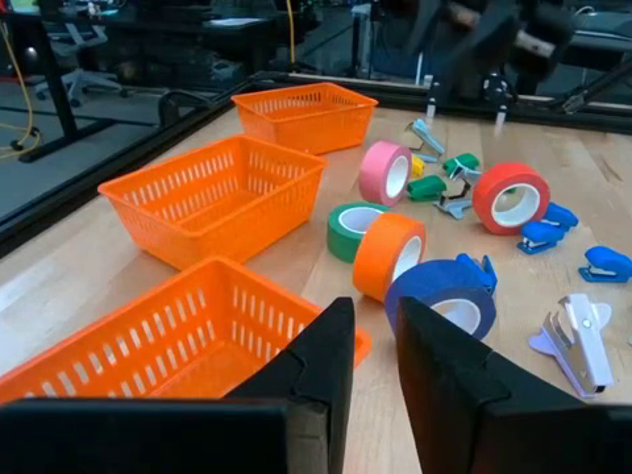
(1) In the picture, do the jaws of the gripper sit to the left or to the right of the small blue staplers?
Solution: Left.
(2) Hey, if I nudge the gripper 32 cm forward, are the fingertips going to end up past the small blue staplers? Answer yes or no.
Solution: Yes.
